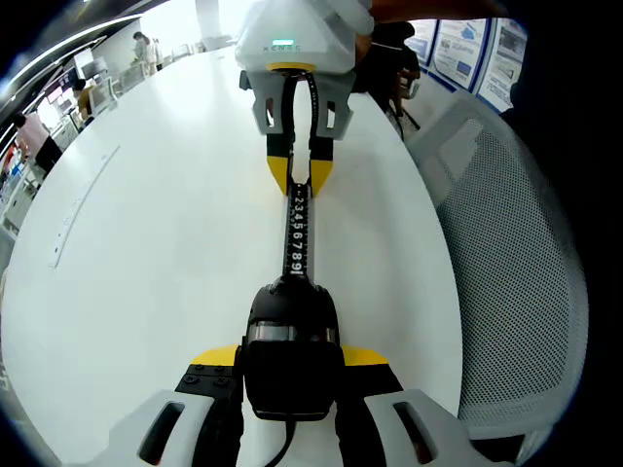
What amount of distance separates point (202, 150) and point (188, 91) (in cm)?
39.5

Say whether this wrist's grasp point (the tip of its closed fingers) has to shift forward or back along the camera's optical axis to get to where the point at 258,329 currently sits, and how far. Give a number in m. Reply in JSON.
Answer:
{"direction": "back", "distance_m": 0.034}

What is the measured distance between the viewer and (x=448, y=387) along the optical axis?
12.7 cm

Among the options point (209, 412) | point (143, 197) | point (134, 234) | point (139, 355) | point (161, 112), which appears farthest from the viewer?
point (161, 112)

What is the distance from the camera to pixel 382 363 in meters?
0.08

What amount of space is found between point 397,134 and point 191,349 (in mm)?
428

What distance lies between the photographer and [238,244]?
0.19 metres

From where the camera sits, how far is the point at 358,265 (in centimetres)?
18.5

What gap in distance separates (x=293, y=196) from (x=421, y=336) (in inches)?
7.35

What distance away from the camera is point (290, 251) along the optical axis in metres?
0.18

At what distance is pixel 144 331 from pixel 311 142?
23.8 cm

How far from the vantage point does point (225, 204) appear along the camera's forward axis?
212 millimetres

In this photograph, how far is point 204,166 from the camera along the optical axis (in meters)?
0.24

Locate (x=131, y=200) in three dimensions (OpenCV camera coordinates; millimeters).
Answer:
(-237, -66, 217)

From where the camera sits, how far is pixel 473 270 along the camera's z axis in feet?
0.60

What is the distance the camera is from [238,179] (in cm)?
23.0

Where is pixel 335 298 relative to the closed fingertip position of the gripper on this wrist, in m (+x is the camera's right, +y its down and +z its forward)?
(0.028, -0.015, 0.055)

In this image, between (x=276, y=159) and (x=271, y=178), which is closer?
(x=276, y=159)

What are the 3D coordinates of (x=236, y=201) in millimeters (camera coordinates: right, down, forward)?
(-68, -50, 214)

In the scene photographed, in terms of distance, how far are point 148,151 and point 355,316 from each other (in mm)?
412

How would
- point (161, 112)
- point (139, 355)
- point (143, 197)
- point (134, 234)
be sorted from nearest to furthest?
point (139, 355)
point (134, 234)
point (143, 197)
point (161, 112)

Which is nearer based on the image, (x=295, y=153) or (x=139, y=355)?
(x=139, y=355)

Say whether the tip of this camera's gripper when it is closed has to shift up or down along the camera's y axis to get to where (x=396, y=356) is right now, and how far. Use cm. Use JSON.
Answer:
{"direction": "down", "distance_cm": 3.7}

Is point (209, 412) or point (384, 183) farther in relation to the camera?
point (384, 183)

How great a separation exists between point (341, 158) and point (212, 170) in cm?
17.1

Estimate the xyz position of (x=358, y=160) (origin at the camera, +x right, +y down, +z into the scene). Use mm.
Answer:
(82, -119, 255)

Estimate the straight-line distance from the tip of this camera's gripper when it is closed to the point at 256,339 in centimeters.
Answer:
4.7
